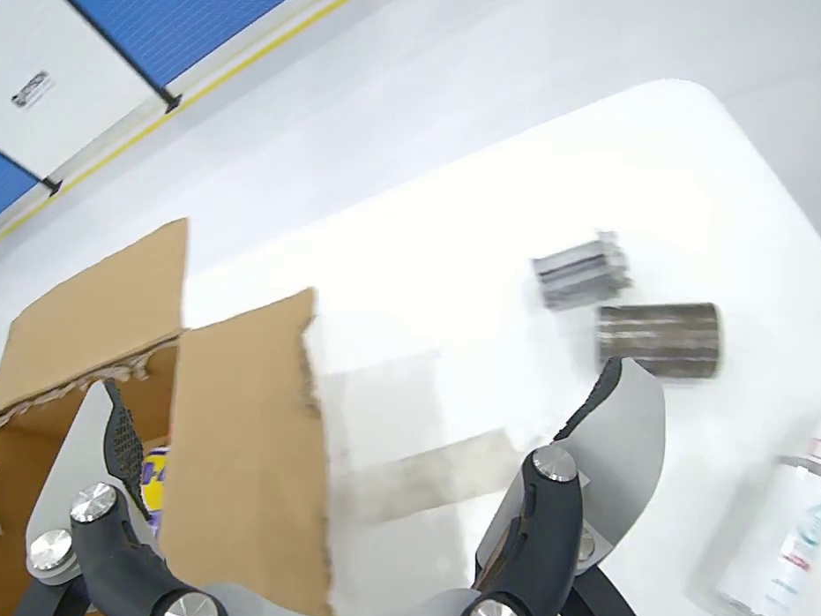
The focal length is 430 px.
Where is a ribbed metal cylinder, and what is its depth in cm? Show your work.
Position in the image: (581, 270)
Edge pixels: (539, 292), (625, 257)
Size in pixels = √((625 − 539)² + (292 − 257)²) = 93 px
True size ≈ 6.7 cm
Depth = focal length × true size ÷ size in pixels = 430 × 6.7 ÷ 93 = 31.0 cm
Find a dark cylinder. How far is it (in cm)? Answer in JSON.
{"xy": [660, 340], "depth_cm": 27.1}
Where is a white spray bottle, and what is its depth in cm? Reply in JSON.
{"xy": [784, 541], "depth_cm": 20.7}
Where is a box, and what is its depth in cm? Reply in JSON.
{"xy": [242, 435], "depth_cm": 26.9}
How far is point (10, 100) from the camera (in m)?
2.745
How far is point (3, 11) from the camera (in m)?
2.276
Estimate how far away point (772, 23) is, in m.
1.046
